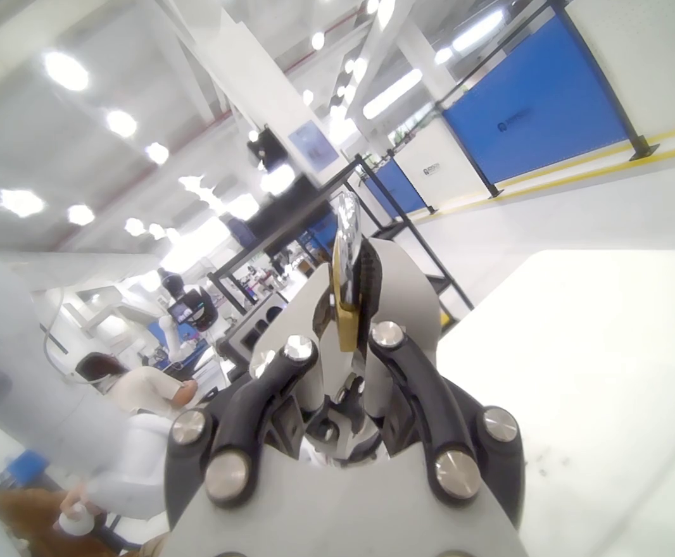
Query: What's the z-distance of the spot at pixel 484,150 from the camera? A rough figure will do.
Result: about 114 in
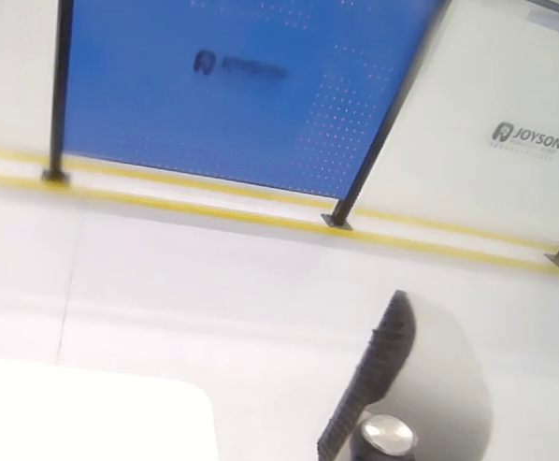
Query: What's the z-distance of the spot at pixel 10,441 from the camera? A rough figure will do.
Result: about 13 in
